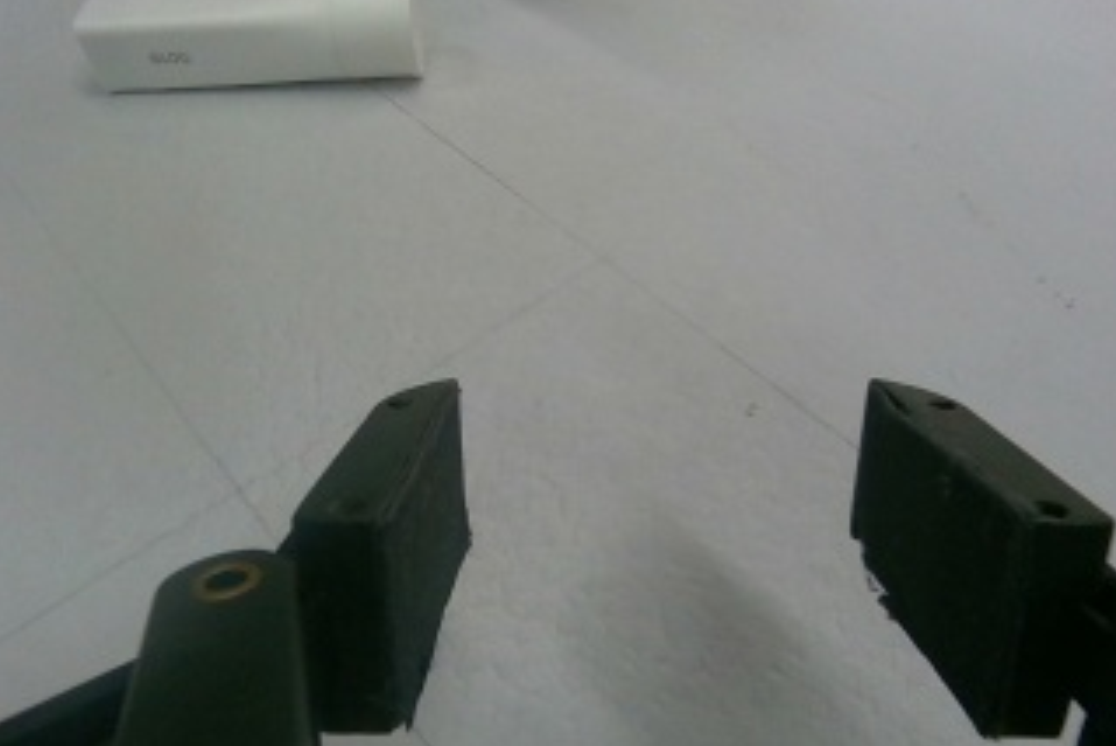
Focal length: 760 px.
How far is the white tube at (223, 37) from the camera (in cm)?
19.9
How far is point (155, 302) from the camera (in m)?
0.166
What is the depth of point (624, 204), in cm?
19.1
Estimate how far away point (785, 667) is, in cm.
12.3
